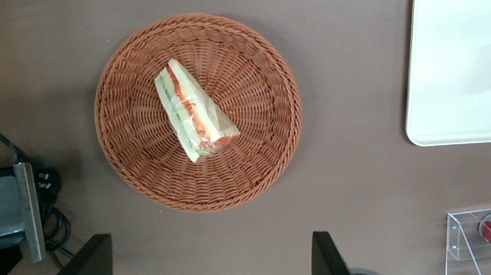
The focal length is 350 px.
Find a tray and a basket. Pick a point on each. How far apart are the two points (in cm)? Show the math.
Tray: at (460, 57), depth ≈ 55.5 cm
Basket: at (268, 57), depth ≈ 47.8 cm
Difference across the image ≈ 31.0 cm
Depth difference = 55.5 − 47.8 = 7.7 cm
Distance = √(difference across the image² + depth difference²) = √(31.0² + 7.7²) = 31.9 cm
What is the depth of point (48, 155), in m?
0.546
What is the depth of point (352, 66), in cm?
54.8
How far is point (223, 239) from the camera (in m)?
0.599
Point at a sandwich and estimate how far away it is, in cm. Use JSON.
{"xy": [195, 111], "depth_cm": 44.2}
